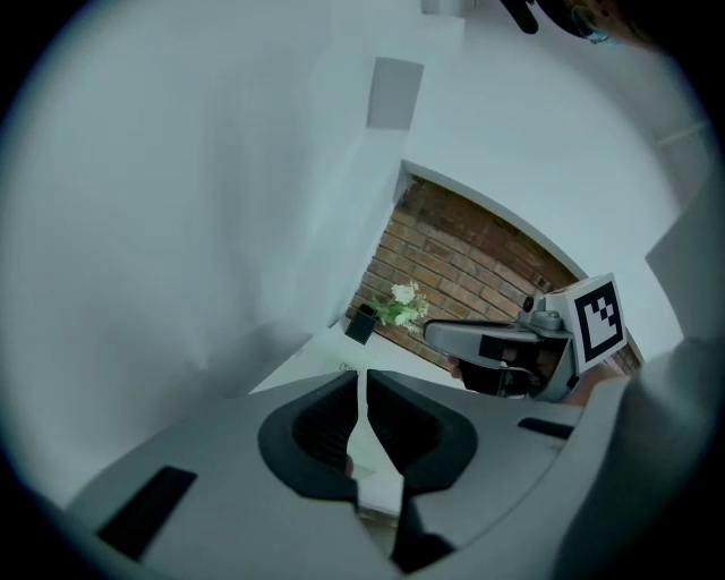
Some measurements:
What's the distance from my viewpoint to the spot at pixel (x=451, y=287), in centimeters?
about 68.9 cm
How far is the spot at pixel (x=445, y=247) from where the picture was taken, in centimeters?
about 67.3 cm
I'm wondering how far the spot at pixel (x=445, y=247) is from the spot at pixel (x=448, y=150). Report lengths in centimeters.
about 37.7 cm
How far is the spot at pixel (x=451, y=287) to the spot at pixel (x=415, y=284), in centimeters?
about 18.4 cm
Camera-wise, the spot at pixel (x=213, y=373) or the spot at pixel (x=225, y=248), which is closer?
the spot at pixel (x=225, y=248)
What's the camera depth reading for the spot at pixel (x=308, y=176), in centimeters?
about 39.5 cm
